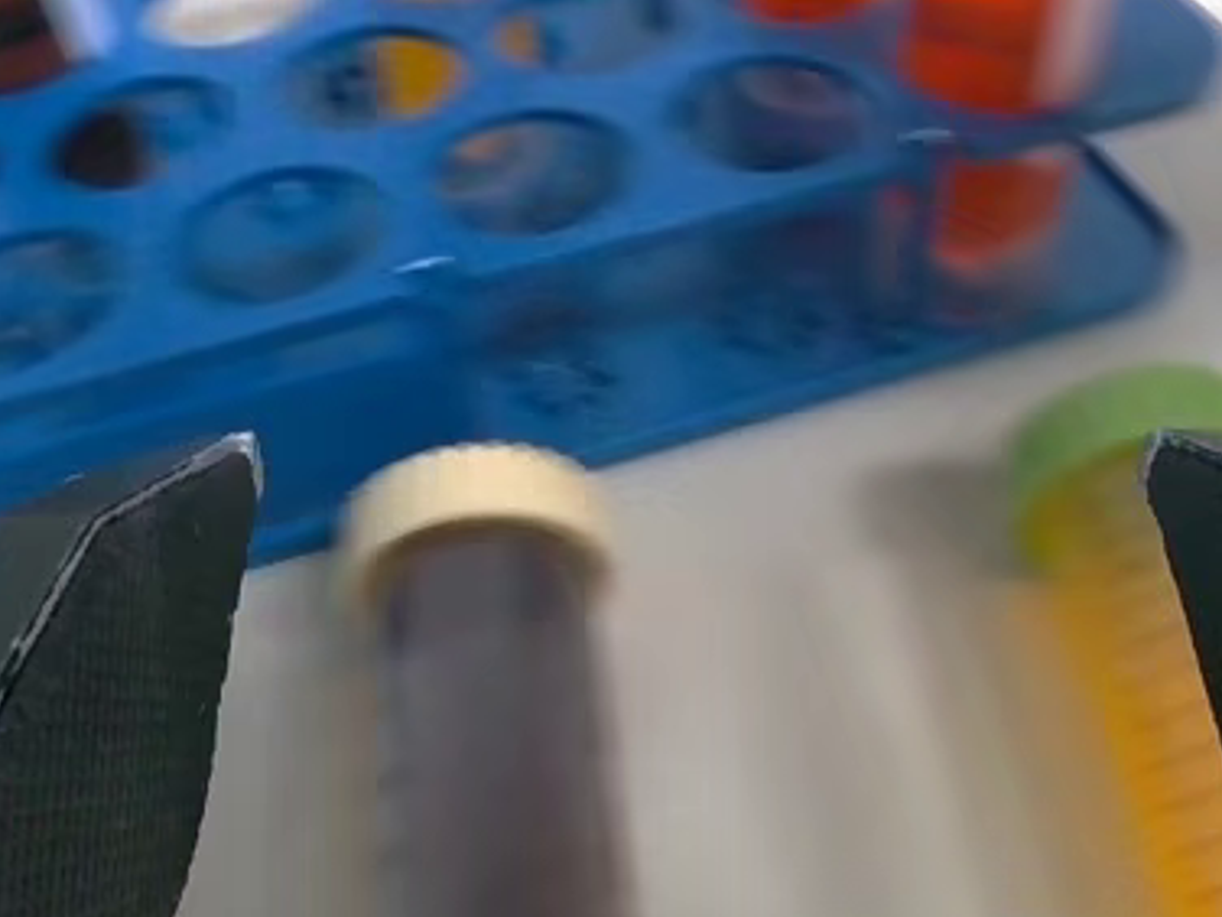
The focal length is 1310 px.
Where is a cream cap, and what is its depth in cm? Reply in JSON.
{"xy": [489, 482], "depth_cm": 16.2}
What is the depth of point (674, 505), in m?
0.196
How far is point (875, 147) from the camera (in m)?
0.183
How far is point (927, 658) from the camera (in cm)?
17.4
